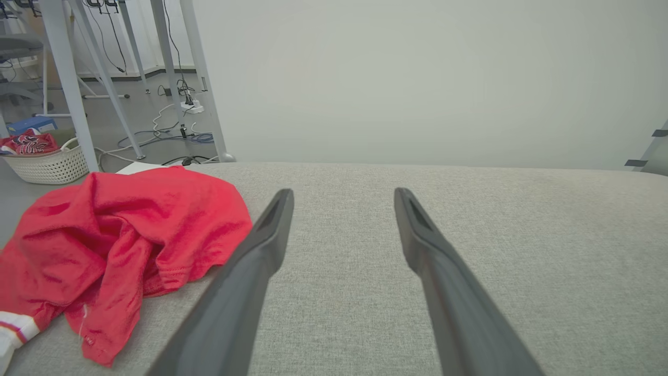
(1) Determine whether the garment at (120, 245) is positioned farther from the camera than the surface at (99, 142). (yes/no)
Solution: No.
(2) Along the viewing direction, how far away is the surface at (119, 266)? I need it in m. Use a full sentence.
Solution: Seen from the camera, the surface at (119, 266) lies at a depth of 0.224 m.
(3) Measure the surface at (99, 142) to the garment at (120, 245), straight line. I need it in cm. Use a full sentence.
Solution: The vector from the surface at (99, 142) to the garment at (120, 245) has a length of 161.0 cm.
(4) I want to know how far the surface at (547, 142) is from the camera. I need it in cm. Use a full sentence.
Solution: Along the camera's viewing axis, the surface at (547, 142) is 65.3 cm out.
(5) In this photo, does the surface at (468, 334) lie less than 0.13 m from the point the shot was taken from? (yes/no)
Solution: Yes.
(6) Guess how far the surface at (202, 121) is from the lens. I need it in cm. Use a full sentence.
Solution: The distance between the lens and the surface at (202, 121) is 163.9 cm.
